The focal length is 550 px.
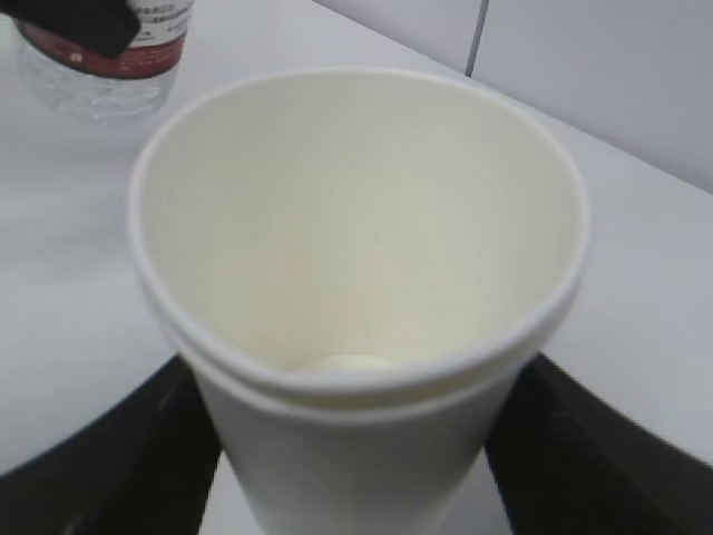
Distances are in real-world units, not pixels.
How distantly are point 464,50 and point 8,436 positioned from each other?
0.43 m

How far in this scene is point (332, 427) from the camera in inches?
2.62

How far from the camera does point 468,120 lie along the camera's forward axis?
0.10 m

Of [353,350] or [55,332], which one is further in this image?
[55,332]

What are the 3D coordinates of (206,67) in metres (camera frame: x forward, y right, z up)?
(0.454, -0.126, 0.149)

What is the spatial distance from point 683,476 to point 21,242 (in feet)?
0.91

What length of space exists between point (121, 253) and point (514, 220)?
210 millimetres

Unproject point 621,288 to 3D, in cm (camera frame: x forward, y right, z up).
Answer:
(26.3, 12.5, -1.9)

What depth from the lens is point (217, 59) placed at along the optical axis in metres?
0.47

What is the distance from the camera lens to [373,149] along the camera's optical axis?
116 mm

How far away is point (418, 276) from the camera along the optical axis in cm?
13.1

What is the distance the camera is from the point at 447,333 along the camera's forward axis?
12.9cm

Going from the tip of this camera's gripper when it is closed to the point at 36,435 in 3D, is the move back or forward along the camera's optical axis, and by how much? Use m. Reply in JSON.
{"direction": "forward", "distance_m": 0.058}

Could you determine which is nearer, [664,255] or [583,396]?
[583,396]

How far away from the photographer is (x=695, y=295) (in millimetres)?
263

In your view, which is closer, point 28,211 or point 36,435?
point 36,435

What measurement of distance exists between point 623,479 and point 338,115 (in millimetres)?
80

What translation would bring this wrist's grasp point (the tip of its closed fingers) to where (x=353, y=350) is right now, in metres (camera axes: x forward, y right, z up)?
(0.034, 0.000, -0.004)

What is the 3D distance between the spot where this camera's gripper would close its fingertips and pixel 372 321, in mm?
27

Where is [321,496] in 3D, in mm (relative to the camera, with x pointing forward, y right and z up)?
(87, -6, -39)

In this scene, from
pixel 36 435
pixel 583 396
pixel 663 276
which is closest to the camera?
pixel 583 396

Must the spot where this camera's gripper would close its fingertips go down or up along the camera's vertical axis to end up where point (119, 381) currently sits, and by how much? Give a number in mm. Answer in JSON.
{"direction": "down", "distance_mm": 23}

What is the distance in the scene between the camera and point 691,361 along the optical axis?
0.23 metres

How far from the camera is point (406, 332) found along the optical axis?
0.469 feet

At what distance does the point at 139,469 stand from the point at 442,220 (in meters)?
0.07

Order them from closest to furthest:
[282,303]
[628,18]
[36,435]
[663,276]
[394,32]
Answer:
[282,303] → [36,435] → [663,276] → [628,18] → [394,32]
